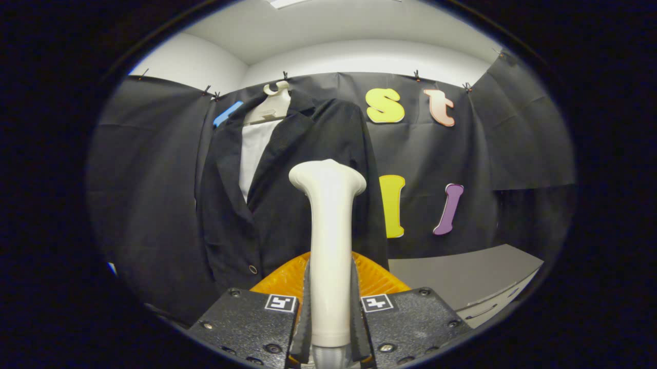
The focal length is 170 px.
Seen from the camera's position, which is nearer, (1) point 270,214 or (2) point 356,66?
(1) point 270,214

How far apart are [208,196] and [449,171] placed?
0.926m

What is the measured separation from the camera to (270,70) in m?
1.299

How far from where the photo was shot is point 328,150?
28.8 cm

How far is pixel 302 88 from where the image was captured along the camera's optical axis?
79.7 centimetres

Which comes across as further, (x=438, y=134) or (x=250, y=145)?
(x=438, y=134)

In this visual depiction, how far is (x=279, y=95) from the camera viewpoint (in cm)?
34.7

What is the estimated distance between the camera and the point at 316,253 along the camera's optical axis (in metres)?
0.111

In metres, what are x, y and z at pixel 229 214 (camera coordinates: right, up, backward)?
(-0.213, -0.067, -0.287)

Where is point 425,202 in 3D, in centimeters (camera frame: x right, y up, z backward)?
(42.1, -8.2, -66.6)

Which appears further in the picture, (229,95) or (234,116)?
(229,95)

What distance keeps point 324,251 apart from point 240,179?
282mm

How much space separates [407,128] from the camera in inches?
26.90

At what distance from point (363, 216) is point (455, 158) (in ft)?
2.200

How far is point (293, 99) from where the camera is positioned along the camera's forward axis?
32.0cm

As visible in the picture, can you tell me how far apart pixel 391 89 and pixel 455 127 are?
410 millimetres

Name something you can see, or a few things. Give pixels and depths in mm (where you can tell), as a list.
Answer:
- white shirt (254, 154): 309 mm
- pale hanger (272, 105)
- grey tabletop (467, 277)
- steamer (328, 241): 116 mm
- dark jacket (287, 205): 277 mm

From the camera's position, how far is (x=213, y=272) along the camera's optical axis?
0.277 meters
